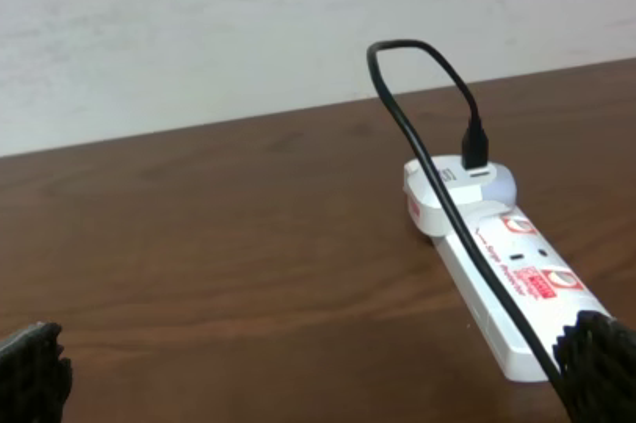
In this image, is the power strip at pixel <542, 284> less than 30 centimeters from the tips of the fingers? Yes
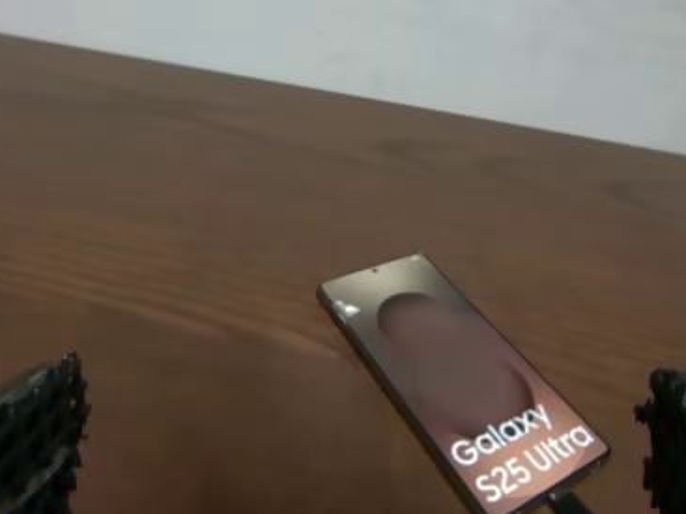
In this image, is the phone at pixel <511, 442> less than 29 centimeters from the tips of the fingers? Yes
